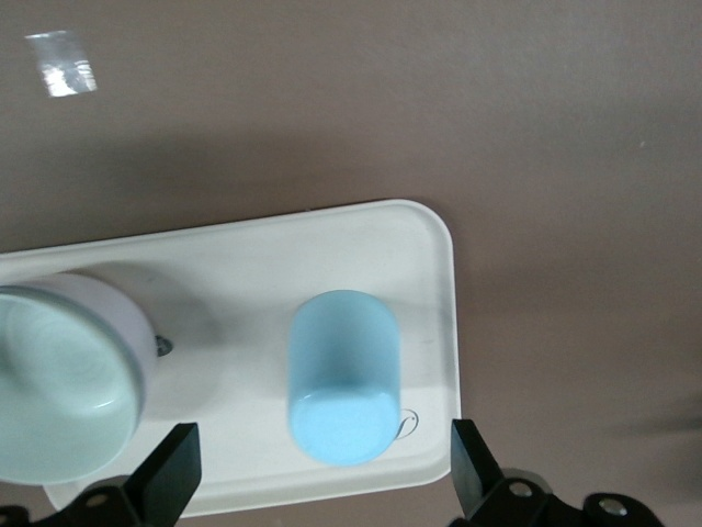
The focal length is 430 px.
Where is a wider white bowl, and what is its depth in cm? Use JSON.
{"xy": [61, 391], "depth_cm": 27.3}
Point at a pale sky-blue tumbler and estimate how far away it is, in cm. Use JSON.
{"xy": [342, 376], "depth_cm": 19.9}
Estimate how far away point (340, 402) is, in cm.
19.5
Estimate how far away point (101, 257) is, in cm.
25.8
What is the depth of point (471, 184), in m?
0.253
